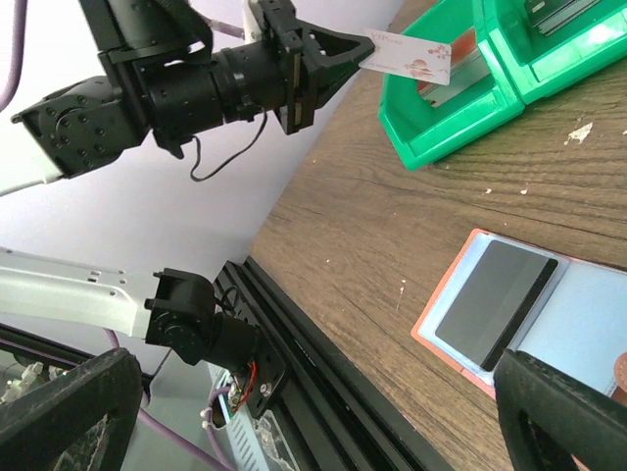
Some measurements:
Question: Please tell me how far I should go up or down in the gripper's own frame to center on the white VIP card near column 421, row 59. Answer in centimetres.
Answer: up 7.0cm

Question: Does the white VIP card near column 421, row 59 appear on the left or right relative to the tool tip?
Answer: right

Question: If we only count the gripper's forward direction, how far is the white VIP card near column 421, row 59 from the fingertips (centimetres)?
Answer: 32.7cm

